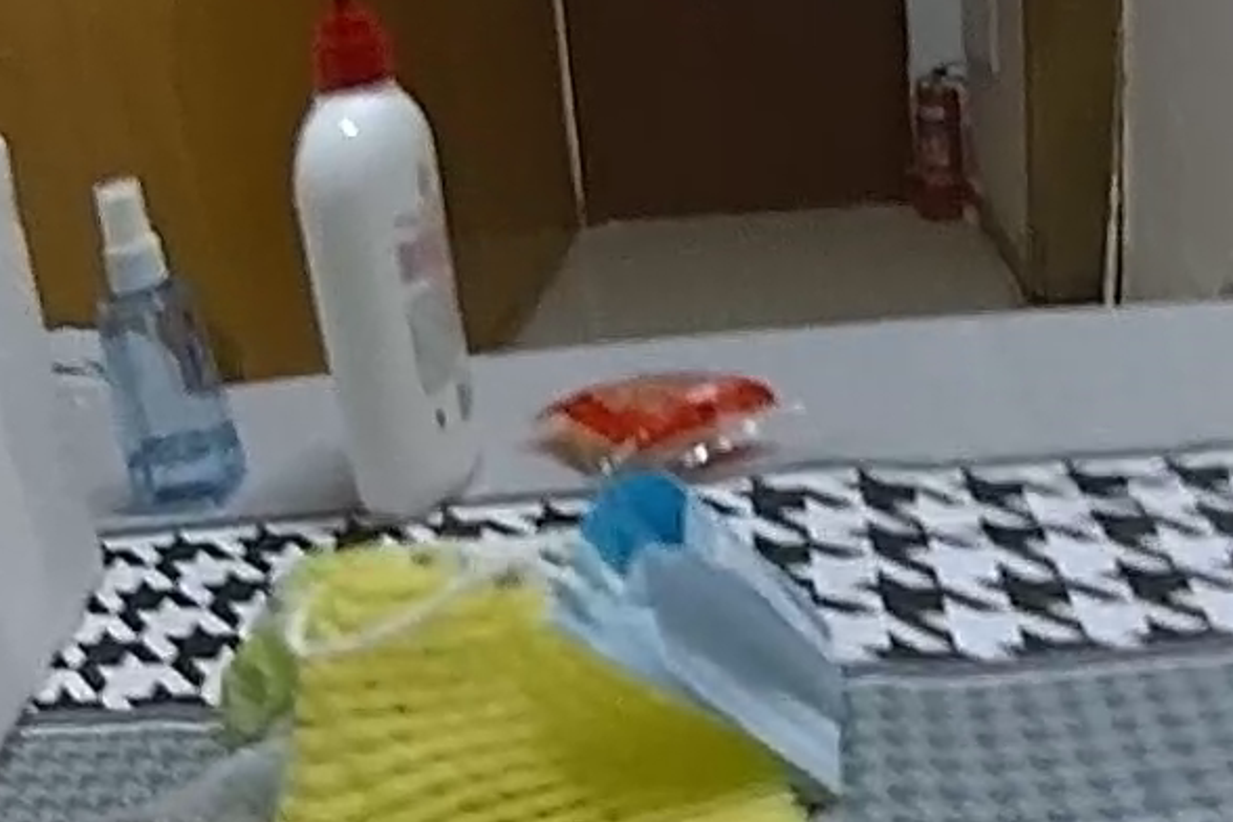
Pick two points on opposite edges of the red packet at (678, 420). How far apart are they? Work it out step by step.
Physical span ≈ 8.7 cm
Edge pixels: (541, 430), (773, 414)
Span in pixels = √((773 − 541)² + (430 − 414)²) = 233 px
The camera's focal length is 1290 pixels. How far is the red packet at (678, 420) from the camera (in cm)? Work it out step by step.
Distance from the camera = focal length × physical span / span in pixels = 1290 × 8.7 / 233 = 48.2 cm
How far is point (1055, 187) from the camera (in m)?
2.818
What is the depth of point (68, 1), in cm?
126.1
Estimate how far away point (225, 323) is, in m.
1.473
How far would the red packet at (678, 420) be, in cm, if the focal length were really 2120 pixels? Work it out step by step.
Distance from the camera = focal length × physical span / span in pixels = 2120 × 8.7 / 233 = 79.2 cm
